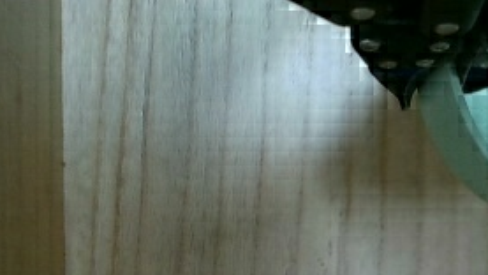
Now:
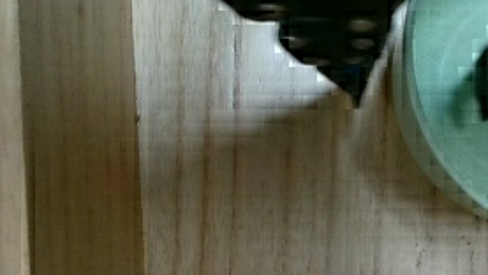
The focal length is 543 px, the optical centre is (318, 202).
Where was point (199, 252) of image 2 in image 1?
[111, 270]
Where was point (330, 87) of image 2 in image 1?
[218, 143]
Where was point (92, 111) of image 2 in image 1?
[24, 167]
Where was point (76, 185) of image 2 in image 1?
[9, 225]
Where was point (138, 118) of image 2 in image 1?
[64, 164]
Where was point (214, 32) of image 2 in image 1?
[127, 98]
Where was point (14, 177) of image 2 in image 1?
out of view
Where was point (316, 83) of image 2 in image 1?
[207, 140]
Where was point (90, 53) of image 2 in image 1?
[24, 124]
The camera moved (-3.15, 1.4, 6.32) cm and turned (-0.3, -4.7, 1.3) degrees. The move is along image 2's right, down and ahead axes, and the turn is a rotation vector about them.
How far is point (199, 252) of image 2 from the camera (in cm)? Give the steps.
Match in image 1: (111, 270)
Lens distortion: small
Corrected for the turn = (111, 270) rotated by (0.3, 4.7, -1.3) degrees = (162, 269)
Shift in x = 162 - 199 = -37 px
Pixels from centre = 162 - 318 = -156 px
Depth = (focal length · move right - pixels from centre · move ahead) / shift = (543 · (-3.15) - (-156) · 6.32) / (-37) = (-1710.45 - (-985.92)) / (-37) = -724.53 / (-37) = 19.6 cm
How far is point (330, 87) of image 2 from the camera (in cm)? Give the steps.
Match in image 1: (218, 143)
Lens distortion: small
Corrected for the turn = (218, 143) rotated by (0.3, 4.7, -1.3) degrees = (262, 143)
Shift in x = 262 - 330 = -68 px
Pixels from centre = 262 - 318 = -56 px
Depth = (focal length · move right - pixels from centre · move ahead) / shift = (543 · (-3.15) - (-56) · 6.32) / (-68) = (-1710.45 - (-353.92)) / (-68) = -1356.53 / (-68) = 19.9 cm
